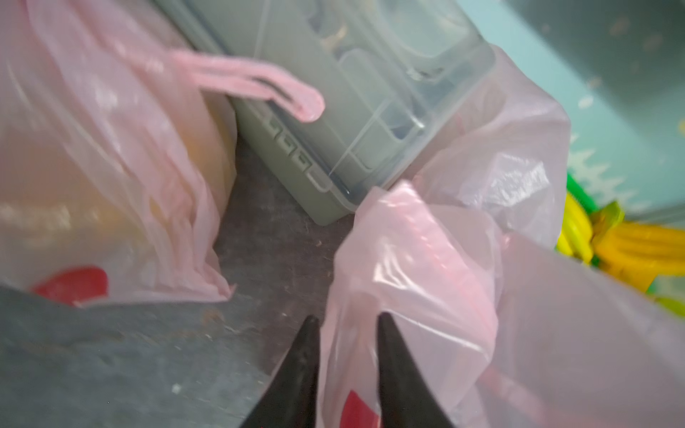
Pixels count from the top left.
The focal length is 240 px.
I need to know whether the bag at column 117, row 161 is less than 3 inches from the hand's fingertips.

no

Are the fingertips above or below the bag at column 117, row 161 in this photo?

below

